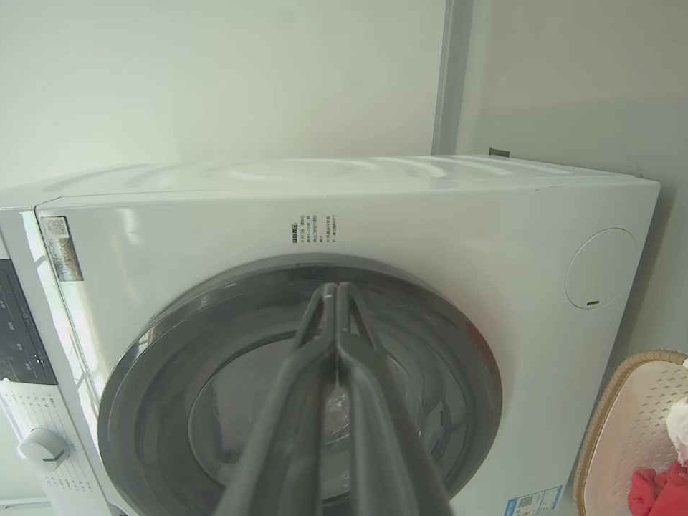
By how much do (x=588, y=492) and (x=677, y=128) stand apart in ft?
1.551

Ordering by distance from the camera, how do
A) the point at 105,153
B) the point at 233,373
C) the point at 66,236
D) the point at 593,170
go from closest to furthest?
the point at 66,236 → the point at 233,373 → the point at 593,170 → the point at 105,153

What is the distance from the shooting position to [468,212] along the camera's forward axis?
0.403 m

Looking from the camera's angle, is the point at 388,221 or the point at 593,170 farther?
the point at 593,170

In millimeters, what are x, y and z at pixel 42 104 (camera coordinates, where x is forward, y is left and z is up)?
(832, 698, 355)

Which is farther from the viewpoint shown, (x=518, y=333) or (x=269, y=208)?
(x=518, y=333)

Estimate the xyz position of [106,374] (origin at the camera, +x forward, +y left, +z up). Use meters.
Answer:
(0.402, 0.278, -0.136)

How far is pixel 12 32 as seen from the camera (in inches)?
30.55

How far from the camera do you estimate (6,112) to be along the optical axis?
0.826m

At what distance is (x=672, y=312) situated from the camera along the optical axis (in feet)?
1.441

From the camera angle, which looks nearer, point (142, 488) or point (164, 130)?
point (142, 488)

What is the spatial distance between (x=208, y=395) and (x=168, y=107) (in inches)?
28.94

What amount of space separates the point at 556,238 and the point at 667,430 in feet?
0.823

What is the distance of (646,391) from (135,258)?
0.556 meters

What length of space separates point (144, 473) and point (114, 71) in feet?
2.803

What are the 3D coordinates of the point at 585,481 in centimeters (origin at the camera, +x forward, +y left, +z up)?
(39.9, -29.8, -27.6)

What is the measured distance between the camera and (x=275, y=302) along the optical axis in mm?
387

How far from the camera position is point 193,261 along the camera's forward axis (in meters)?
0.381

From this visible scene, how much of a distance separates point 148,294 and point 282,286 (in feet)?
0.485

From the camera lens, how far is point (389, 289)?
389 millimetres

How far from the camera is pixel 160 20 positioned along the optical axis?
811 millimetres

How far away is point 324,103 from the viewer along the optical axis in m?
0.918

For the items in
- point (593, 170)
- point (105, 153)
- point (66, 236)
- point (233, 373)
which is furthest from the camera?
point (105, 153)
